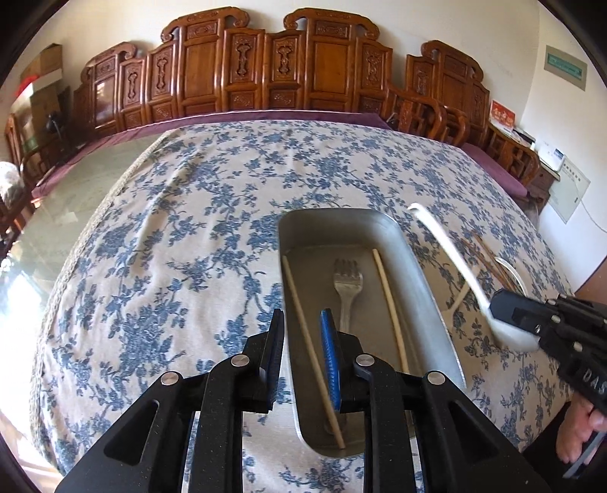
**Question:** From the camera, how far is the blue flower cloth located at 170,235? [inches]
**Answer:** The camera is separated from the blue flower cloth located at 170,235 by 10.4 inches.

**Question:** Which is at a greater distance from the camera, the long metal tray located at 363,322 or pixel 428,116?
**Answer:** Of the long metal tray located at 363,322 and pixel 428,116, the more distant from the viewpoint is pixel 428,116.

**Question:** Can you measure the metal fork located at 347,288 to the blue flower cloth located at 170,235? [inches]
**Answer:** The 3D distance between the metal fork located at 347,288 and the blue flower cloth located at 170,235 comes to 8.8 inches.

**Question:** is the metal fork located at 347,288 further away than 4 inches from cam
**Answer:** Yes

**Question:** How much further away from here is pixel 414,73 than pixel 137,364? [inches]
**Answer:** Along the viewing axis, pixel 414,73 lies beyond pixel 137,364 by 30.2 inches.

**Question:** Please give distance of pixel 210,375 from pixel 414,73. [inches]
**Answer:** Going straight from pixel 210,375 to pixel 414,73 covers 61.9 inches.

